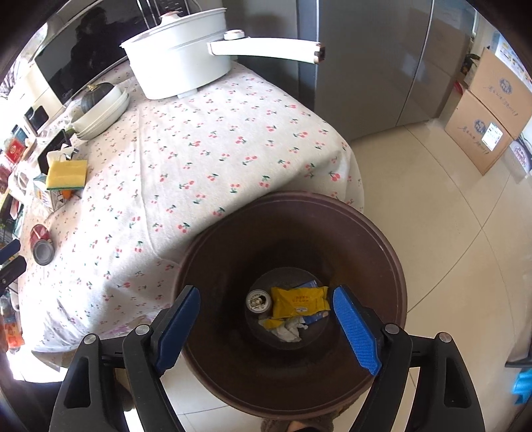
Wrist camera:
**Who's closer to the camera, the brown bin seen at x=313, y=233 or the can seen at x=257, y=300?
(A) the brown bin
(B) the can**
(A)

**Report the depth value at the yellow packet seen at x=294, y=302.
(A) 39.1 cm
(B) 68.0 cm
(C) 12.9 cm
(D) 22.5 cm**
(A)

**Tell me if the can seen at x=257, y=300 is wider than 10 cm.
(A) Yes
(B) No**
(B)

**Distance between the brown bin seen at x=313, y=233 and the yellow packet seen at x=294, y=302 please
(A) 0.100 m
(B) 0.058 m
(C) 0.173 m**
(C)

